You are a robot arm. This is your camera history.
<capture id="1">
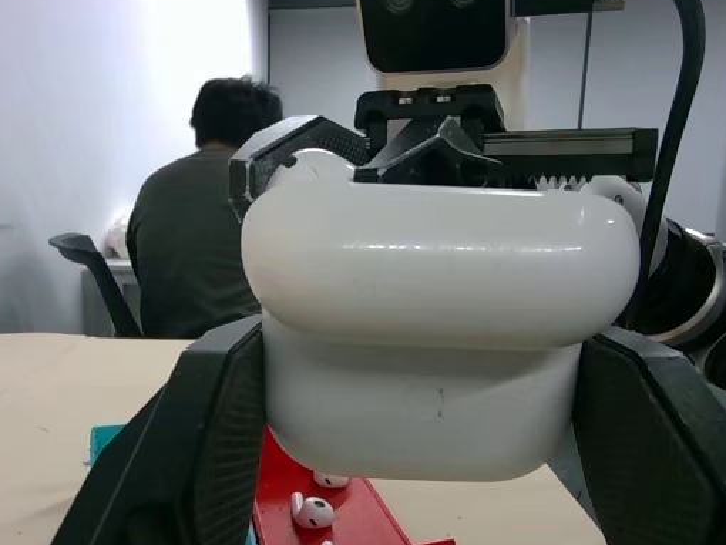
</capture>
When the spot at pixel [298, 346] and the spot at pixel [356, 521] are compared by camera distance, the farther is the spot at pixel [356, 521].
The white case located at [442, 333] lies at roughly 7.7 cm from the camera.
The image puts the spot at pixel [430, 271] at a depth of 7.3 cm.
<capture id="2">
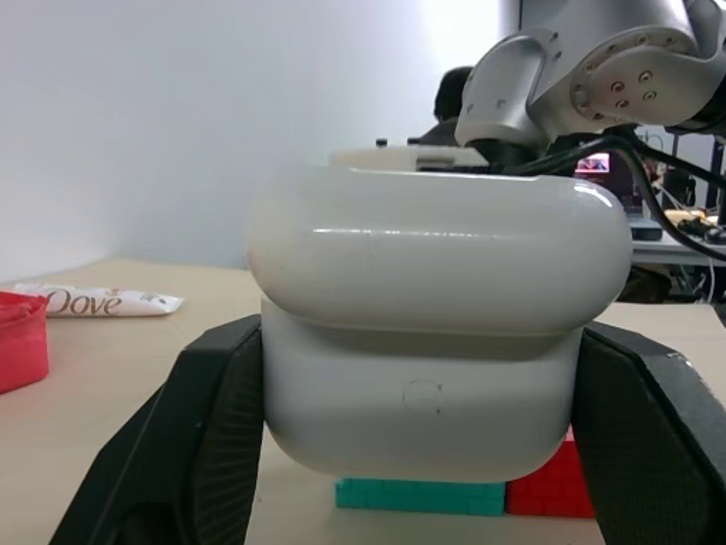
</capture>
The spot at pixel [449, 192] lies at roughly 7.7 cm from the camera.
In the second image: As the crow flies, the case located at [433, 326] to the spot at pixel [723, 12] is 26.2 cm.
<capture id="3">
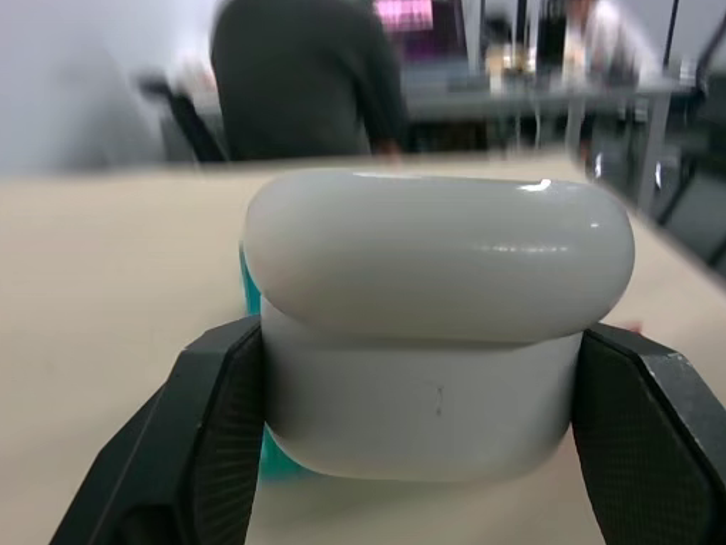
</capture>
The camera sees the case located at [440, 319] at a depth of 7.7 cm.
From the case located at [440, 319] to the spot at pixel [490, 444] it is 2.3 cm.
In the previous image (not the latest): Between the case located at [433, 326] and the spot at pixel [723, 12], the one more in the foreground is the case located at [433, 326].
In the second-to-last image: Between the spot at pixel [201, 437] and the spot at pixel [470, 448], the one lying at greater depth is the spot at pixel [470, 448].
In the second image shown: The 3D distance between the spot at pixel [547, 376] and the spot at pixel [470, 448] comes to 1.6 cm.
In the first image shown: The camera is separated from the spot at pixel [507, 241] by 7.4 cm.
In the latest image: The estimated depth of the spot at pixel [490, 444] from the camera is 8.4 cm.
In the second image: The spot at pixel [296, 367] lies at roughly 8.4 cm from the camera.
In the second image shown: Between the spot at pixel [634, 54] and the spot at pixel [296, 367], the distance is 23.6 cm.
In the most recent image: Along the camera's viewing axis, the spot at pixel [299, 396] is 8.7 cm out.
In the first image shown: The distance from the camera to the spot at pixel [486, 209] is 7.7 cm.
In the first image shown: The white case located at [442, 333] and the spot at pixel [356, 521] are 26.2 cm apart.
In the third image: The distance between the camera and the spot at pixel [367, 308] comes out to 7.7 cm.
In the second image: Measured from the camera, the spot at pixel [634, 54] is 24.7 cm away.
